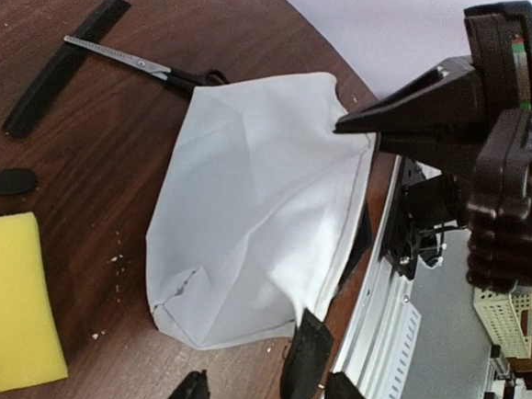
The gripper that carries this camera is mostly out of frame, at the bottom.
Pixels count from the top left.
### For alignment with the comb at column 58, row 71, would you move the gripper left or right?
left

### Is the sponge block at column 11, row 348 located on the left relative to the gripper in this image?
yes

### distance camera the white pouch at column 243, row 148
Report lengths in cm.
roughly 17.4 cm

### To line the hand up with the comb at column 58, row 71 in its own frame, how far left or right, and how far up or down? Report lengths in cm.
left: 15.2 cm; up: 12.0 cm

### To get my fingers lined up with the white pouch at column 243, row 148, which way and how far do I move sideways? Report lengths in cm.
left: 1.4 cm

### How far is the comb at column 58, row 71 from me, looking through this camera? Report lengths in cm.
roughly 17.2 cm

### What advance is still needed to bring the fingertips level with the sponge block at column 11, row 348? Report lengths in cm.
roughly 0.8 cm

